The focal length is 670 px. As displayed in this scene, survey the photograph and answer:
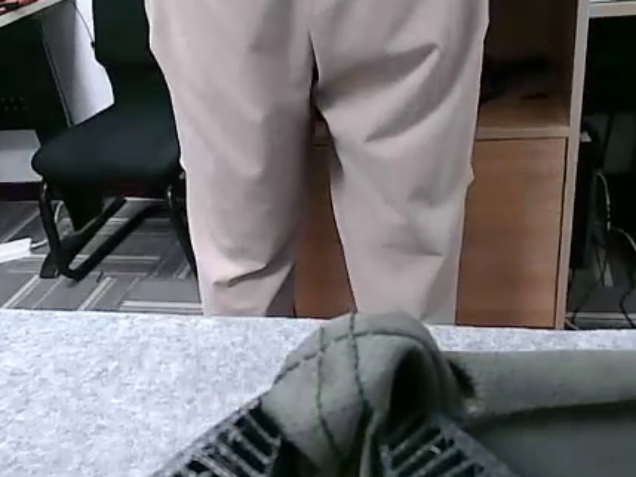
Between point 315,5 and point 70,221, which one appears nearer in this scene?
point 315,5

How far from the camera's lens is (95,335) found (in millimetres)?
523

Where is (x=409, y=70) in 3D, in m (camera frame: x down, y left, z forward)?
(-0.155, -0.085, 0.629)

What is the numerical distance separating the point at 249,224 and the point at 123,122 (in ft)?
3.434

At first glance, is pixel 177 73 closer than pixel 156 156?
Yes

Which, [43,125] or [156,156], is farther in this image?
[43,125]

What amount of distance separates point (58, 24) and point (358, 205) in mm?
1460

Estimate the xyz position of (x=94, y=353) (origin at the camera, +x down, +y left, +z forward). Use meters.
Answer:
(0.085, 0.164, 0.505)

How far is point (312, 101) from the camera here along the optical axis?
2.302ft

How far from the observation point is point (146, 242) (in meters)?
1.897

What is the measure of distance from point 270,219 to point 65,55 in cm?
141.5

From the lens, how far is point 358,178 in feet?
2.319

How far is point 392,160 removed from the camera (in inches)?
26.52

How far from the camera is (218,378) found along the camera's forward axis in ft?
1.487

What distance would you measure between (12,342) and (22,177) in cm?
176.7

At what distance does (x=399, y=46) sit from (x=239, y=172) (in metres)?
0.210

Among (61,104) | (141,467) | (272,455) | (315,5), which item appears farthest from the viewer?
(61,104)

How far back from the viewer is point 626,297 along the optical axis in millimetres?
1369

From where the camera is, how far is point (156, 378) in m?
0.466

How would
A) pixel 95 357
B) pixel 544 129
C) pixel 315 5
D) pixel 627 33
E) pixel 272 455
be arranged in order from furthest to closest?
pixel 627 33 → pixel 544 129 → pixel 315 5 → pixel 95 357 → pixel 272 455

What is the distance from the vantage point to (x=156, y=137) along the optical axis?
1549mm

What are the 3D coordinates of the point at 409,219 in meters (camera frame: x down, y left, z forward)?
(-0.020, -0.096, 0.704)

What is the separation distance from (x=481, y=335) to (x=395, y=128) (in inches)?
11.08
